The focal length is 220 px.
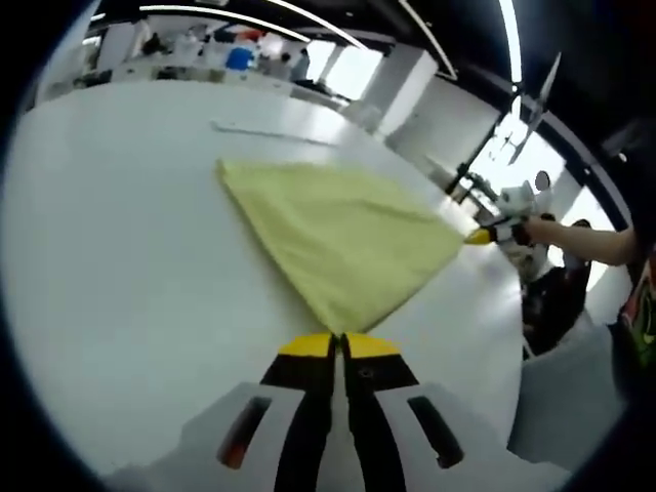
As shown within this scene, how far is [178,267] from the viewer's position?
11.0 centimetres

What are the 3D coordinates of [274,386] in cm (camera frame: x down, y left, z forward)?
(5.1, 2.2, 6.2)

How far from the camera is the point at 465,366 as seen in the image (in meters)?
0.157

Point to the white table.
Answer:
(123, 297)

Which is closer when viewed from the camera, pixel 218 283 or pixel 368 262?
pixel 218 283

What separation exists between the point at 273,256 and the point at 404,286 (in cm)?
12.3

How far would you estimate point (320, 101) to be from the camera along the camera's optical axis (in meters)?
2.311

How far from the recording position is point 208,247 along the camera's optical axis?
133 mm

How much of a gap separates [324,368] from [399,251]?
18.0cm

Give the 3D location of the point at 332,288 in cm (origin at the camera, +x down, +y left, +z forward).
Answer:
(3.3, 0.3, 15.1)

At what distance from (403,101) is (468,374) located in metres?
4.674

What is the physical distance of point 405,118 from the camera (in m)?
3.967

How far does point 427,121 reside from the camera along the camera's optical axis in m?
3.889

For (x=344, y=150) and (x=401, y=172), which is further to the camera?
(x=401, y=172)

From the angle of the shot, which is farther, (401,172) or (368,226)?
(401,172)

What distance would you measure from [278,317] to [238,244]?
0.203 feet

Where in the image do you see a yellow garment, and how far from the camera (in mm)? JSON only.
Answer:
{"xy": [343, 241], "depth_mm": 196}

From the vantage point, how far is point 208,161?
203 mm

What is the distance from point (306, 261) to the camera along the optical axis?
0.157 metres
